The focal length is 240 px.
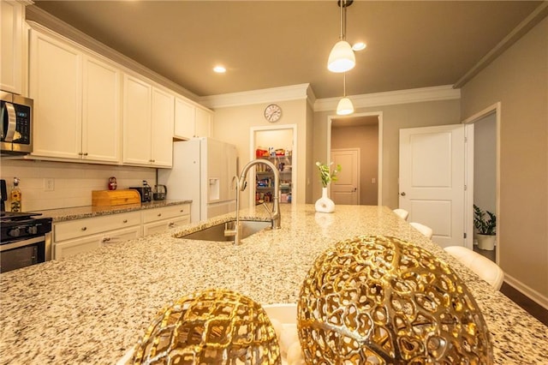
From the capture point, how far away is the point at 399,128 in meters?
3.88

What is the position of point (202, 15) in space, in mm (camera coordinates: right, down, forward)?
(-650, -1513, 2145)

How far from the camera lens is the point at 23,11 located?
5.73 ft

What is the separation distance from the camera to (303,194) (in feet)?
12.3

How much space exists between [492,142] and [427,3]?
132 inches

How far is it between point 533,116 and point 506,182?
731 millimetres

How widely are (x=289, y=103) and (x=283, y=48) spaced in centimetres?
116

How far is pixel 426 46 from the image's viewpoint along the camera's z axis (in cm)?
259

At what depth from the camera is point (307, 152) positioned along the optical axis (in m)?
3.81

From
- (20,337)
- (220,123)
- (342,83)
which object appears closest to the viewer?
(20,337)

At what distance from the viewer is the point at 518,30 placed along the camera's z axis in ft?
7.32

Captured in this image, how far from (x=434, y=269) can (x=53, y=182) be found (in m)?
2.95

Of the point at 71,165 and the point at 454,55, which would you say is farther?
the point at 454,55

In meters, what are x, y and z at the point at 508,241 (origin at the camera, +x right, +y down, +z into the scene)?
(2.50, 0.63, 2.52)

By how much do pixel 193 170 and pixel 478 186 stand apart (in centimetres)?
488

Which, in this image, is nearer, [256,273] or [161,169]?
[256,273]

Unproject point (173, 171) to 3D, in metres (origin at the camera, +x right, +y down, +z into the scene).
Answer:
(-1.42, -0.15, 3.33)

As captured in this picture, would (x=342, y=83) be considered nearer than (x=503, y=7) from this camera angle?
No

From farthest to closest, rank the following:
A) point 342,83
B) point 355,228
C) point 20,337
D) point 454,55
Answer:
point 342,83, point 454,55, point 355,228, point 20,337

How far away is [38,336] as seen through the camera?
373 millimetres

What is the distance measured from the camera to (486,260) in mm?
851

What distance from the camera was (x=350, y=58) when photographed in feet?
5.11

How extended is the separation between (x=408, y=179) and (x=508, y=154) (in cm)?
126
